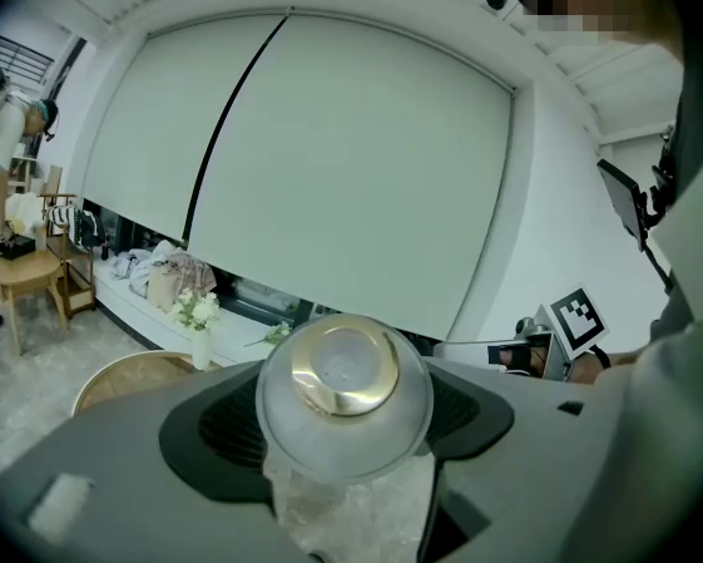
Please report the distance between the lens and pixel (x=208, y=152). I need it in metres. 0.812m.
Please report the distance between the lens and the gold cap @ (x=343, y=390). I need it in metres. 0.081m.
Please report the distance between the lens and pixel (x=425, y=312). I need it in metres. 1.103m.
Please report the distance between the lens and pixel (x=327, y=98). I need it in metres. 0.787m.
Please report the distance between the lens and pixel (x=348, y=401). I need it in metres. 0.078m.
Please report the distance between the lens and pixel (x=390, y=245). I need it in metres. 1.000m.
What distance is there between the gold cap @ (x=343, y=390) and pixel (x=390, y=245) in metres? 0.975m.
